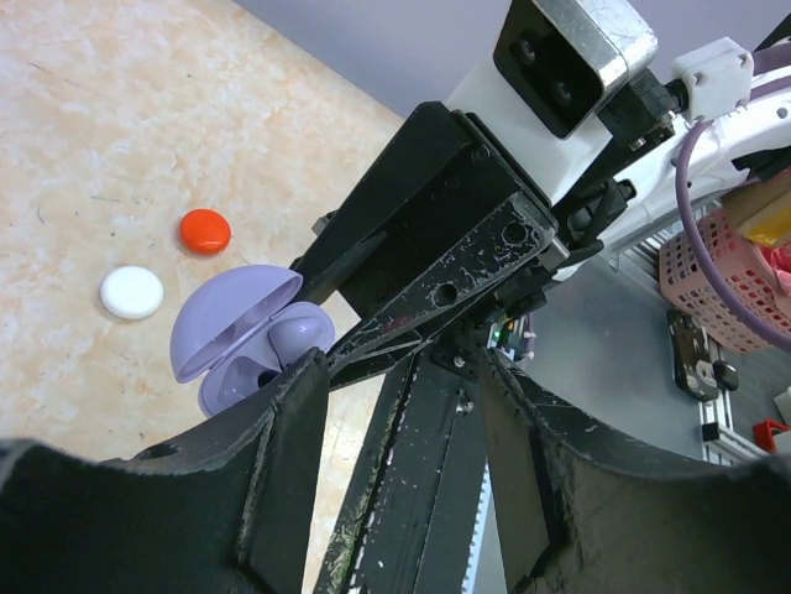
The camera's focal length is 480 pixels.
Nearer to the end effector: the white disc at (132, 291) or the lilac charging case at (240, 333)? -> the lilac charging case
